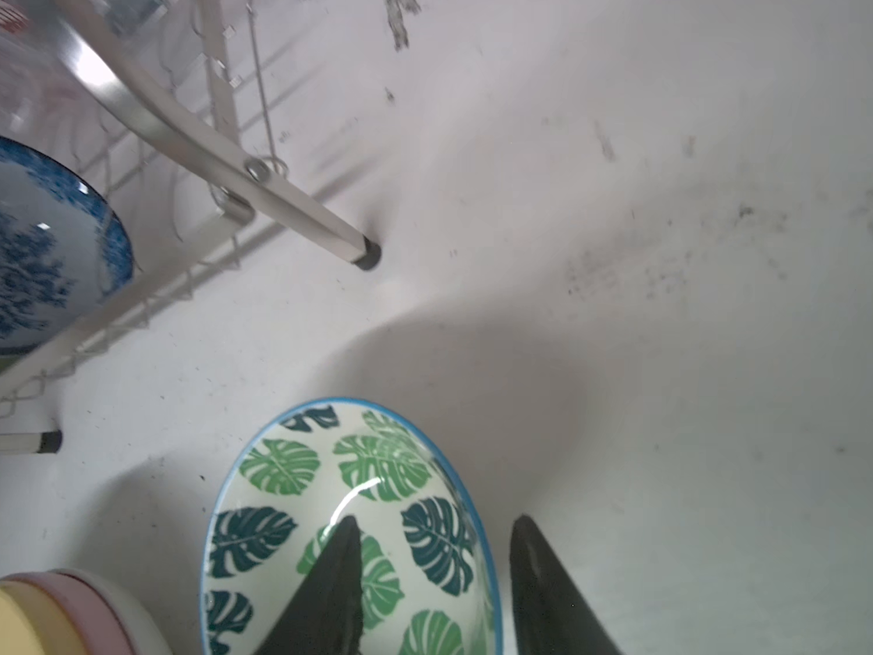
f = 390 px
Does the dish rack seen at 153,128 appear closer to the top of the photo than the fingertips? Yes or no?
Yes.

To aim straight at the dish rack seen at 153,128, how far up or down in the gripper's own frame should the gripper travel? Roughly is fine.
The up/down offset of the dish rack from the tool axis, in the end effector's frame, is 8 cm up.

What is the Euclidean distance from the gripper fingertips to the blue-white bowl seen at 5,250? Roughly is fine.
Measured at the fingertips, my distance to the blue-white bowl seen at 5,250 is 30 cm.

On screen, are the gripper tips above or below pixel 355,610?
The gripper tips appear above pixel 355,610 in the frame.

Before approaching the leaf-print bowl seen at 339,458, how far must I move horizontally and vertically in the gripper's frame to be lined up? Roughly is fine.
In the end effector's frame, pointing the fingers straight at the leaf-print bowl seen at 339,458 calls for a shift of 4 cm to the left and 5 cm down.

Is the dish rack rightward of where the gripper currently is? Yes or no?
No

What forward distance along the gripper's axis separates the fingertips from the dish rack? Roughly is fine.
To be level with the dish rack, the gripper must still advance 7 cm.

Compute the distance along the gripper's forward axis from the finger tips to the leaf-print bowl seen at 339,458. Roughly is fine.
The along-axis distance from the fingertips to the leaf-print bowl seen at 339,458 works out to 7 cm.

